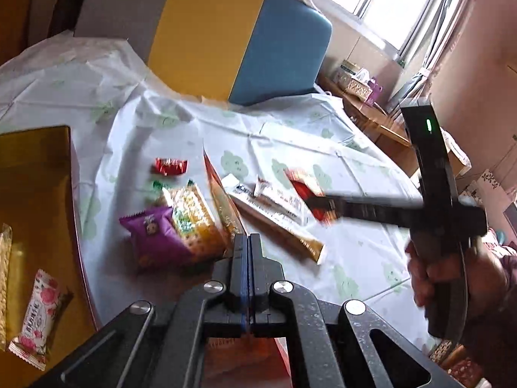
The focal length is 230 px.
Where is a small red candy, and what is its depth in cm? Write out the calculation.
Location: (170, 166)
Opposite edges: (152, 166), (187, 168)
Apparent size = √((187 - 152)² + (168 - 166)²) = 35 px
Actual size ≈ 4.5 cm
Distance = focal length × actual size / apparent size = 230 × 4.5 / 35 = 29.6 cm
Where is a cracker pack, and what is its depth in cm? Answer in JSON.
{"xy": [190, 213], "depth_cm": 23.3}
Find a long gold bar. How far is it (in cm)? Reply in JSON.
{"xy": [277, 228], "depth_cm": 29.2}
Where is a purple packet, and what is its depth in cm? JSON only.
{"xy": [156, 236], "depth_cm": 18.6}
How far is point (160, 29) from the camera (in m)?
0.74
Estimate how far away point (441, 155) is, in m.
0.12
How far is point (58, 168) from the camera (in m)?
0.22
